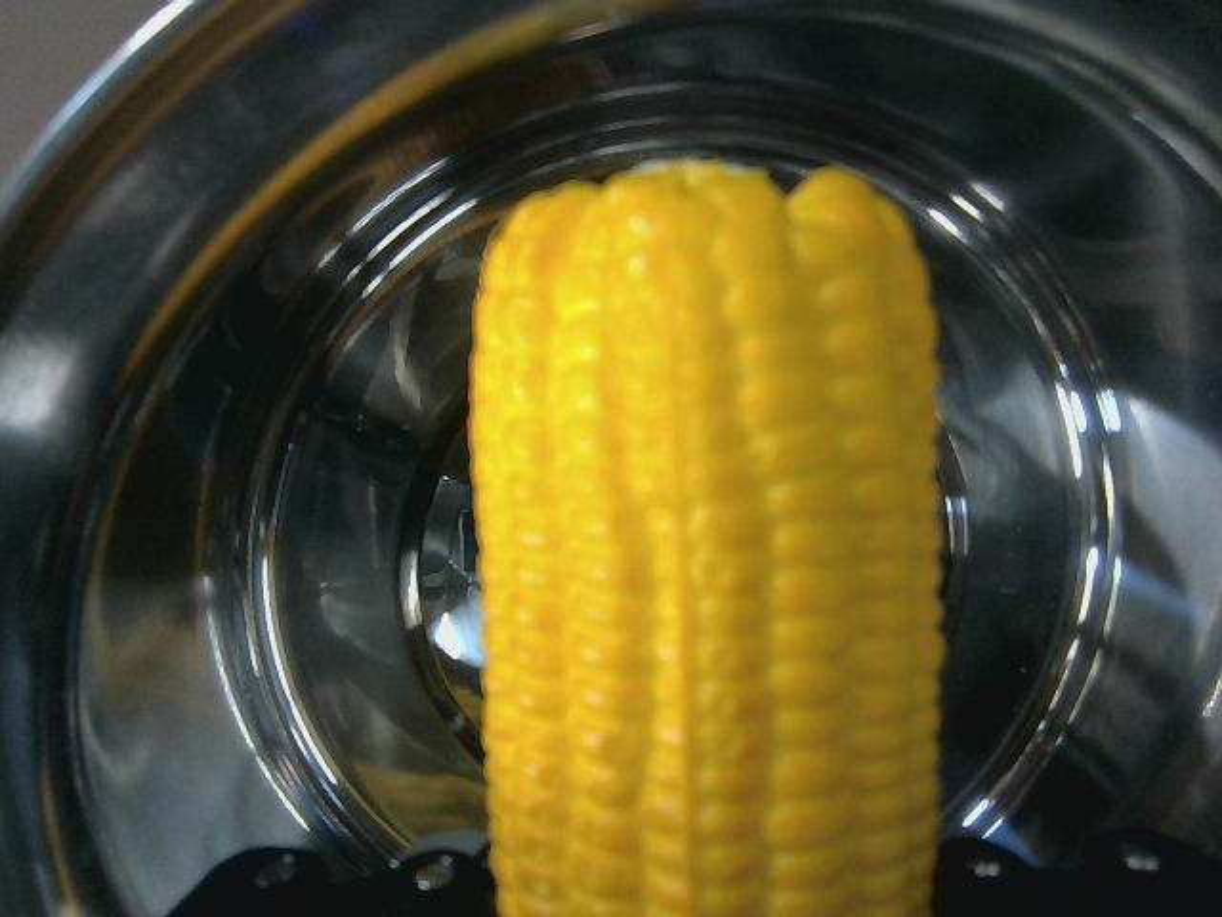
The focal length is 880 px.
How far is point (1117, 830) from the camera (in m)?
0.11
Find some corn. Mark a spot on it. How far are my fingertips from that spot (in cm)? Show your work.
Where the fingertips would meet: at (684, 778), depth ≈ 16.0 cm
Corn: at (701, 363), depth ≈ 9.1 cm
Forward = object depth - fingertip depth = 9.1 - 16.0 = -6.9 cm
Right of the fingertips ≈ -0.3 cm
Down from the fingertips ≈ -6.8 cm
Total distance = √(forward² + right² + down²) = √((-6.9)² + (-0.3)² + (-6.8)²) = 9.7 cm
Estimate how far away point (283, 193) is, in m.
0.14
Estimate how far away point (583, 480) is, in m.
0.10
